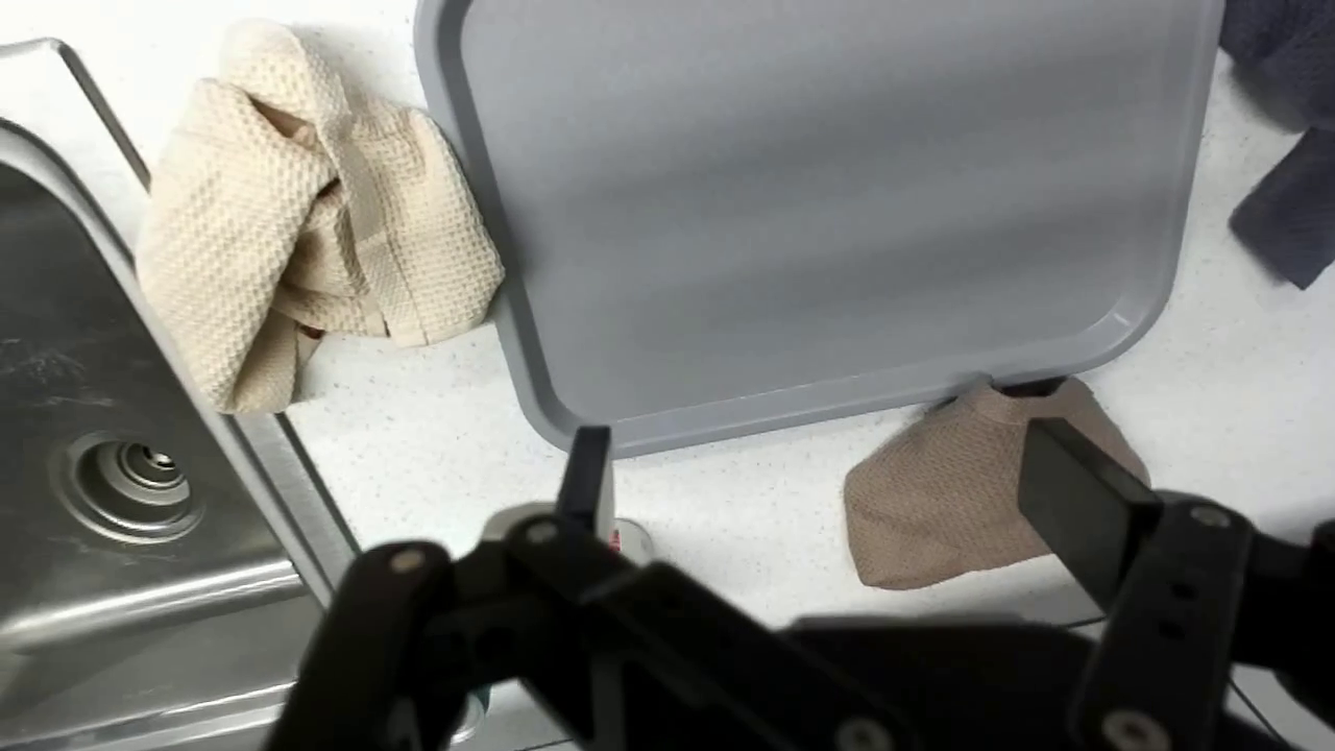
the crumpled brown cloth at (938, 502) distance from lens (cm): 50.5
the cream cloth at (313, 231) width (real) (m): 0.163
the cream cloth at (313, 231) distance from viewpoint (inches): 14.6
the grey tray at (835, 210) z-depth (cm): 44.6
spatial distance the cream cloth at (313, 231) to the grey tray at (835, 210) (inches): 11.1
